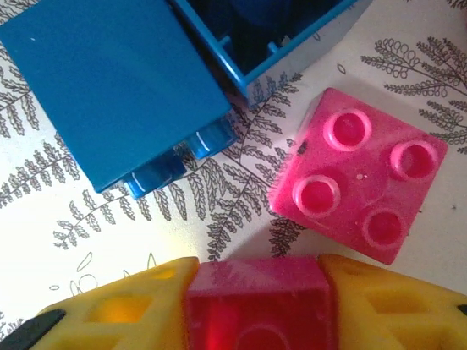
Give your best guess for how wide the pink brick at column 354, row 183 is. Roughly 0.031 meters.
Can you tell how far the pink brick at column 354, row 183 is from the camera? Roughly 0.073 meters.
